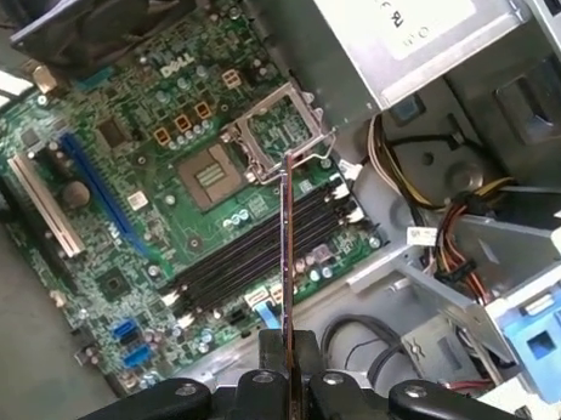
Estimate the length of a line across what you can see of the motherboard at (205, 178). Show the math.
Actual size: about 24.8 cm
Edge pixels: (40, 278), (319, 111)
Size in the image = sqrt((319 - 40)^2 + (278 - 111)^2) = 325 px
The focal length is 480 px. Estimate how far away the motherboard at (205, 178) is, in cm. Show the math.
Distance from the camera = focal length * actual size / size in the image = 480 * 24.8 / 325 = 36.6 cm
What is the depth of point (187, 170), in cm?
36.5
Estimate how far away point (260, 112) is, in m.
0.351
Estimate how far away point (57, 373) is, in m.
0.333
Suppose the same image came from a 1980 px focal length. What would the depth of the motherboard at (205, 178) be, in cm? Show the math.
Distance from the camera = focal length * actual size / size in the image = 1980 * 24.8 / 325 = 151.1 cm
